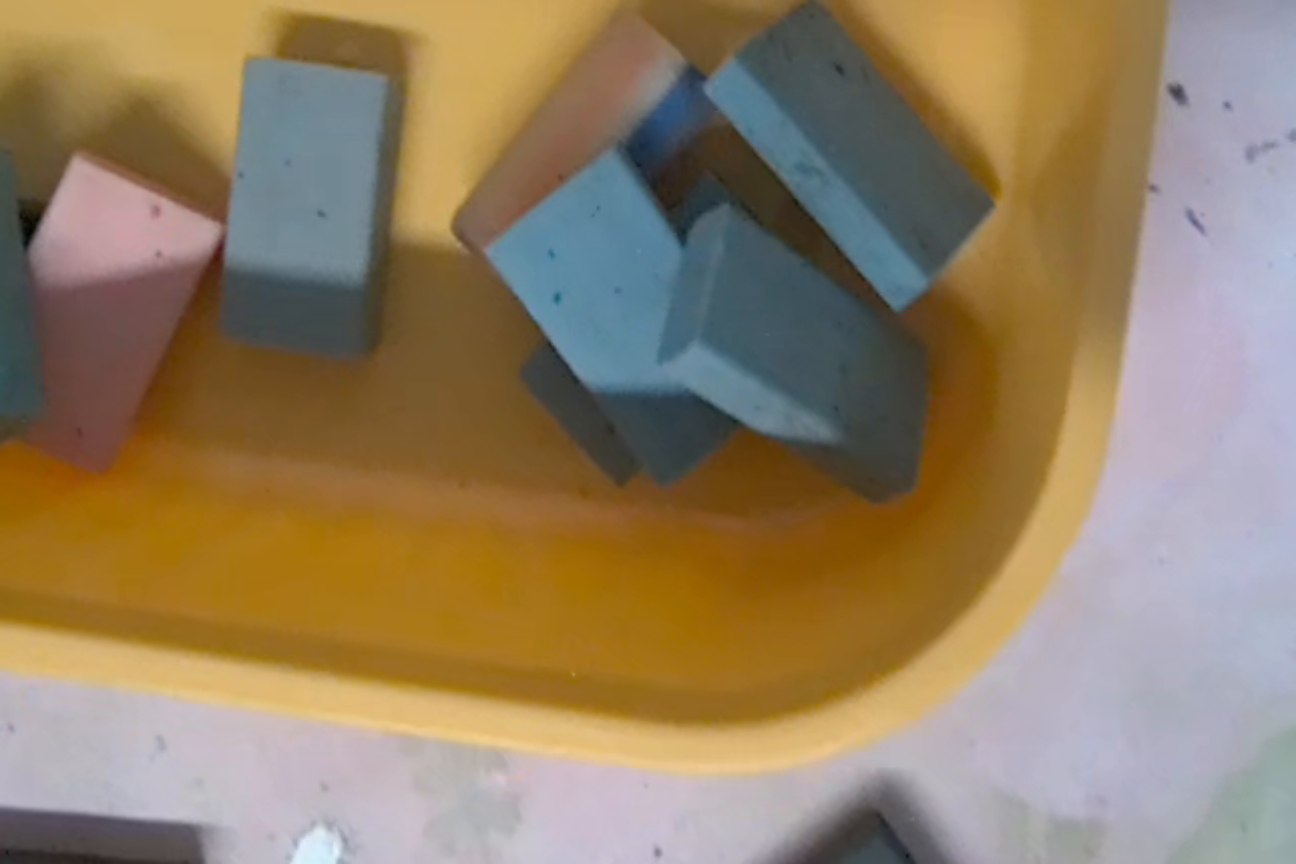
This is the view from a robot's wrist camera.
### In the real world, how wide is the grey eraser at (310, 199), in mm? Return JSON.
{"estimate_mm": 27}

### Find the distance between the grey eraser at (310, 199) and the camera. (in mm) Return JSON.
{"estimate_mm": 223}

